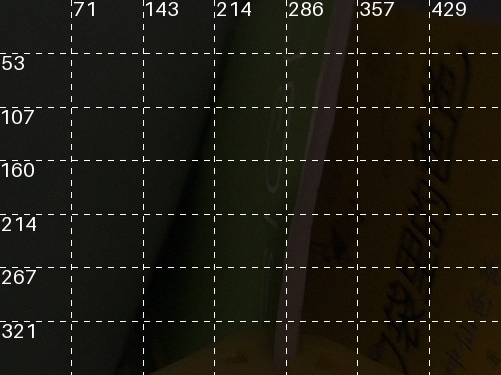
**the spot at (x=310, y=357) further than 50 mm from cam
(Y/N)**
Y

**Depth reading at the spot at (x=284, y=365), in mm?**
80

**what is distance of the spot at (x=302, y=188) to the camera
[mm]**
85

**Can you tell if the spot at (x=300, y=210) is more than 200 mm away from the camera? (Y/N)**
N

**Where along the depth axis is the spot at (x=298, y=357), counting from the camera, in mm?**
81

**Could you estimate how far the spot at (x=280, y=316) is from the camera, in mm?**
85

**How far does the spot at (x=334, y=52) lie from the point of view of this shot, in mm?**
83

